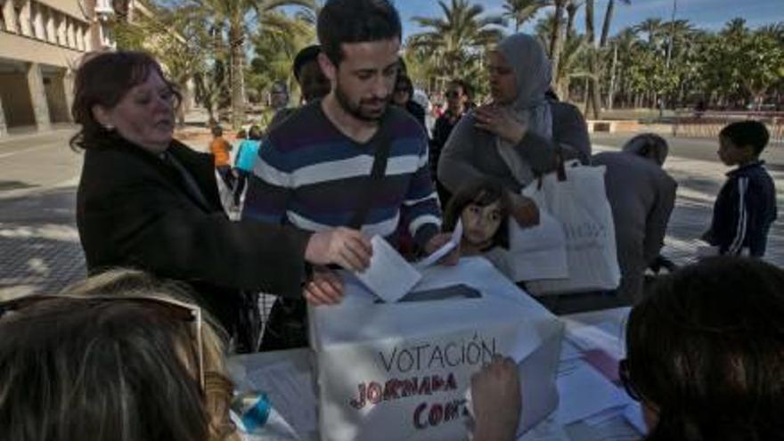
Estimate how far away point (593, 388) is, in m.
1.452
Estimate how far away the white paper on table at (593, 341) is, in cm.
176.3
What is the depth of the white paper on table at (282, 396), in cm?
146.6
